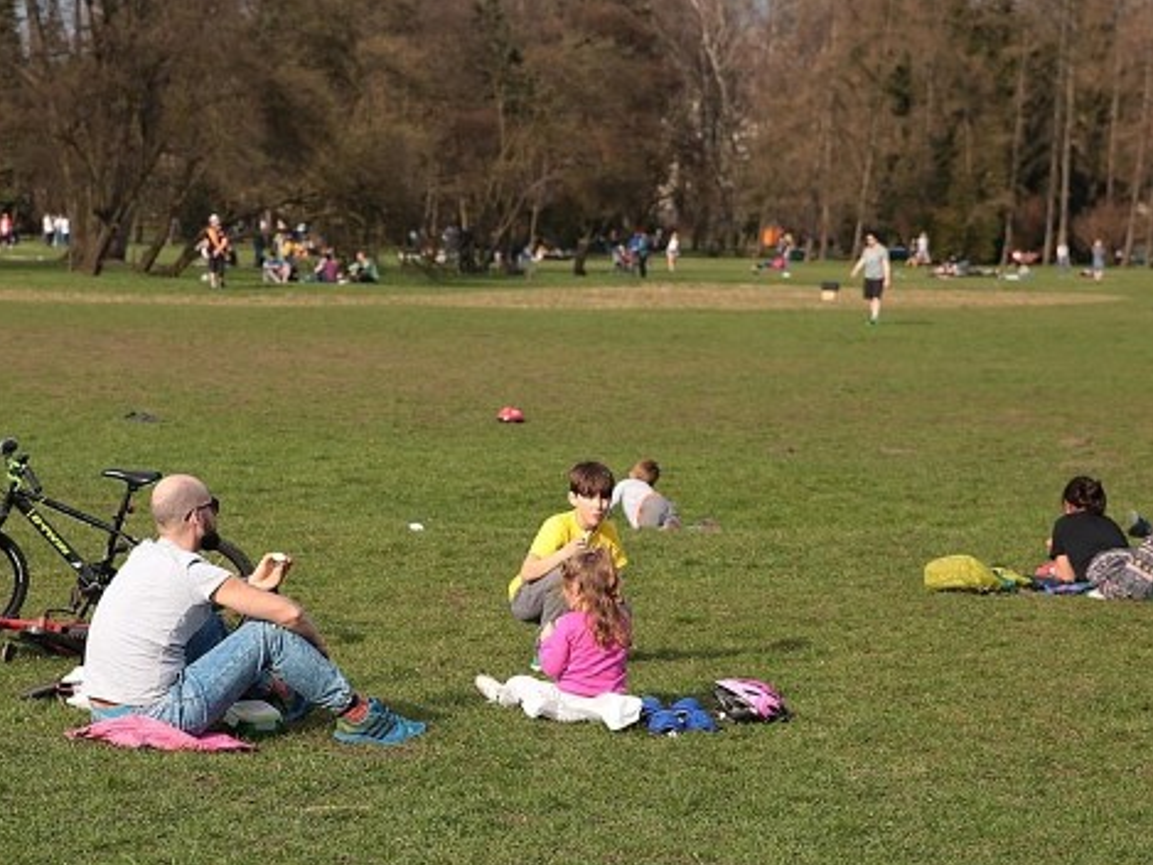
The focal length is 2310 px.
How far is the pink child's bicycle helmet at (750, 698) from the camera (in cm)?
1002.3
